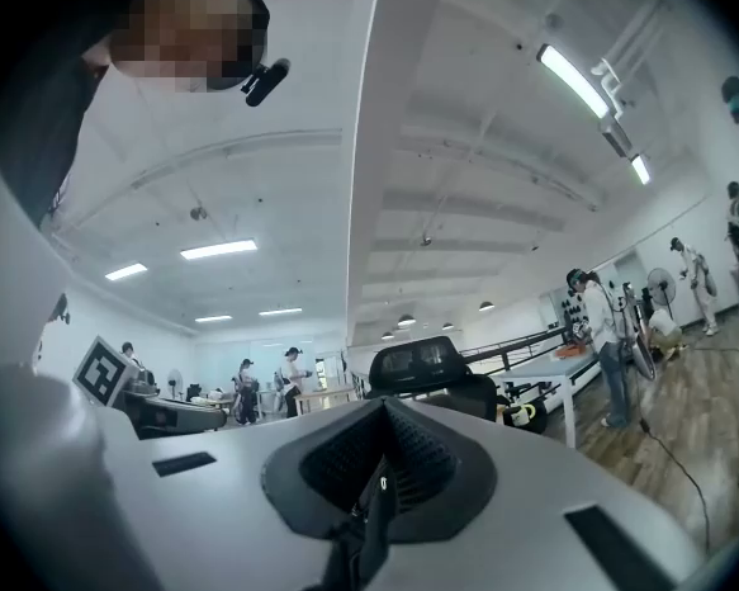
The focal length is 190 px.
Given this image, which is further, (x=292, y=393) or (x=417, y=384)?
(x=292, y=393)

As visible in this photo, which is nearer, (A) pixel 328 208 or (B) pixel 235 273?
(A) pixel 328 208

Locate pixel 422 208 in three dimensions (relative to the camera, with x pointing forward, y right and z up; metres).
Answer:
(3.211, 0.936, 1.571)

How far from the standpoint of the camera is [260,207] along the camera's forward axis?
2.79 meters

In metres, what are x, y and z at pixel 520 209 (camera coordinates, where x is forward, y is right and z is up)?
(3.310, 3.258, 1.928)

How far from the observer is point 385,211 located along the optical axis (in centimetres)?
330.7

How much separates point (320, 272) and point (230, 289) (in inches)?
111.10

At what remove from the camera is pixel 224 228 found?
301.1 cm

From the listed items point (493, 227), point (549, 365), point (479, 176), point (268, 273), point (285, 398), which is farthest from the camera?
point (268, 273)

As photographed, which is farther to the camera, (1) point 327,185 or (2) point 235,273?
(2) point 235,273

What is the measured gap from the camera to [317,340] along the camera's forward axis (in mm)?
5944

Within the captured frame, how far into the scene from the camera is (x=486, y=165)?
215.1 centimetres

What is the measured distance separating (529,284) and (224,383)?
10.31m

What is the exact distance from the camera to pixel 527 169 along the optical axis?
83.84 inches

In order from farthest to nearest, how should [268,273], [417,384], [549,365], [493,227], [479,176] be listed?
[268,273] > [493,227] > [479,176] > [549,365] > [417,384]

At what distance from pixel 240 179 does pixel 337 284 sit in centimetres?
390.8

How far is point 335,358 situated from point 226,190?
4.83 m

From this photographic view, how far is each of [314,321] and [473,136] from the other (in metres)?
6.06

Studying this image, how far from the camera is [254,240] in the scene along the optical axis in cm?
236.5

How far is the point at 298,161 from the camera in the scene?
86.90 inches

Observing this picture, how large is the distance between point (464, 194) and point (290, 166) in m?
2.84

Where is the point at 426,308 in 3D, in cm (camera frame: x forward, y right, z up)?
(674.9, 207.0, -47.8)

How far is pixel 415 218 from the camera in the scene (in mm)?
3560
